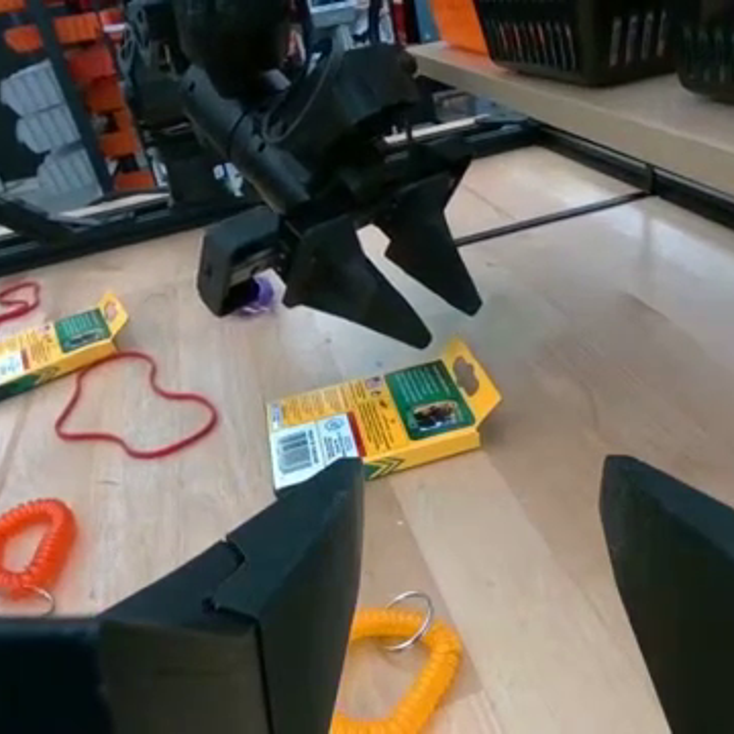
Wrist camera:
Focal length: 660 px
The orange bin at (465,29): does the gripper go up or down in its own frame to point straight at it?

up

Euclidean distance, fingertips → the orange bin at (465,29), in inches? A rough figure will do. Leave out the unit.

13

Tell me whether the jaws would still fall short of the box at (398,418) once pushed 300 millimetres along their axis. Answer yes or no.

no

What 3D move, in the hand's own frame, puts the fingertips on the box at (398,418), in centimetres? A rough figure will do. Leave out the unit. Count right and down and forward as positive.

(-2, 8, 20)

